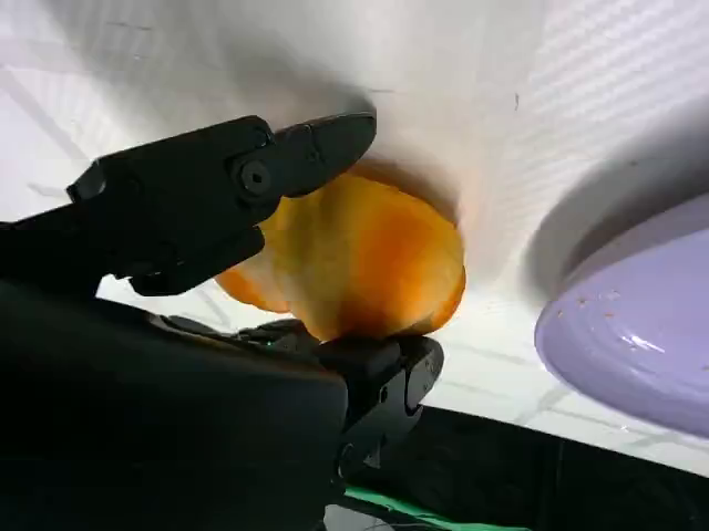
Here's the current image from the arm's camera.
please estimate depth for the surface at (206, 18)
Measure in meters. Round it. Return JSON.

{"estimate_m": 0.12}

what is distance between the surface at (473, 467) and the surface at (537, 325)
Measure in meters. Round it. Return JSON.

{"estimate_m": 0.64}

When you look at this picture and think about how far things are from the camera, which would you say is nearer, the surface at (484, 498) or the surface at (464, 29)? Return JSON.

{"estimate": "surface at (464, 29)"}

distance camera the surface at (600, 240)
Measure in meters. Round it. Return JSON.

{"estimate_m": 0.14}

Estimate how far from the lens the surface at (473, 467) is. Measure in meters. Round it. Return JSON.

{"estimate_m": 0.70}

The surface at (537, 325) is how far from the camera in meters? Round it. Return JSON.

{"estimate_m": 0.15}

